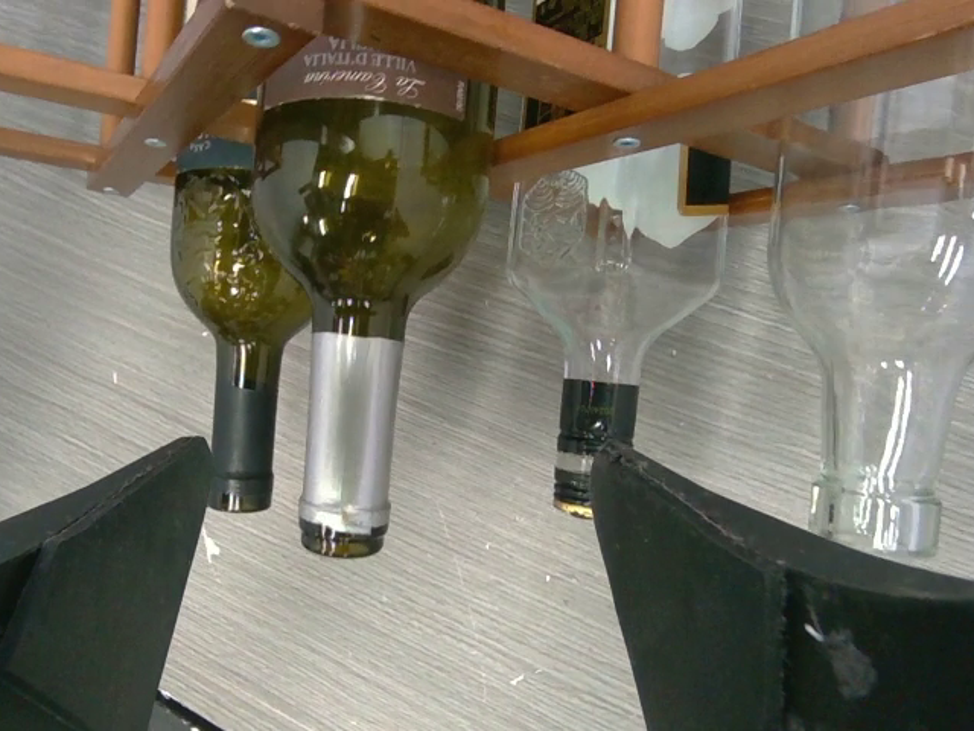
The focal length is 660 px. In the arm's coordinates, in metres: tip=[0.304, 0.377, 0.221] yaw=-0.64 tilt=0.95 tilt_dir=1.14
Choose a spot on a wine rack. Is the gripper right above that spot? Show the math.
Wine rack: pixel (722, 110)
Where the gripper would land: (508, 425)
Error right in the picture ≈ 0.075 m
Error up in the picture ≈ 0.081 m
Picture right, in the arm's axes = (cos(yaw), sin(yaw)) = (cos(-0.64), sin(-0.64)) = (0.802, -0.597)
Picture up, in the arm's axes = (-sin(yaw), cos(yaw)) = (0.597, 0.802)
Move = error right · picture right + error up · picture up = 0.075 · (0.802, -0.597) + 0.081 · (0.597, 0.802) = (0.109, 0.020) m
New position = tip + move = (0.304, 0.377) + (0.109, 0.020) = (0.413, 0.397) m
Distance to move = √(0.109² + 0.020²) = 0.111 m
Lined up (within 0.02 m)? 0.111 ≥ 0.02, so no
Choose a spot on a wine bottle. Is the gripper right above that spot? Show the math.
Wine bottle: pixel (238, 288)
Where the gripper would land: (508, 425)
Error right in the picture ≈ -0.099 m
Error up in the picture ≈ 0.061 m
Picture right, in the arm's axes = (cos(yaw), sin(yaw)) = (cos(-0.64), sin(-0.64)) = (0.802, -0.597)
Picture up, in the arm's axes = (-sin(yaw), cos(yaw)) = (0.597, 0.802)
Move = error right · picture right + error up · picture up = -0.099 · (0.802, -0.597) + 0.061 · (0.597, 0.802) = (-0.043, 0.108) m
New position = tip + move = (0.304, 0.377) + (-0.043, 0.108) = (0.261, 0.485) m
Distance to move = √((-0.043)² + 0.108²) = 0.116 m
Lined up (within 0.02 m)? 0.116 ≥ 0.02, so no
